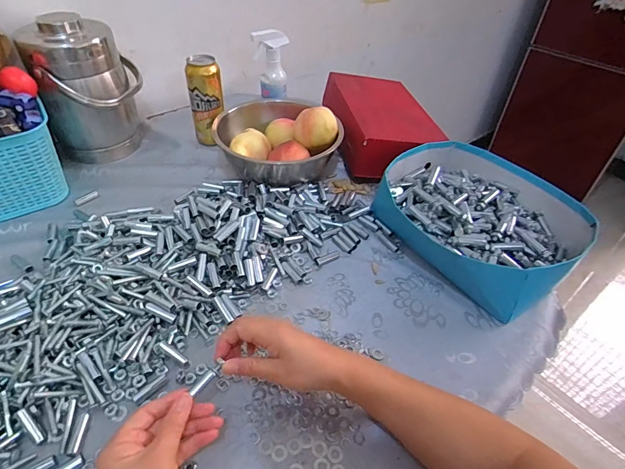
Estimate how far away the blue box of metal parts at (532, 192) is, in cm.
62.0
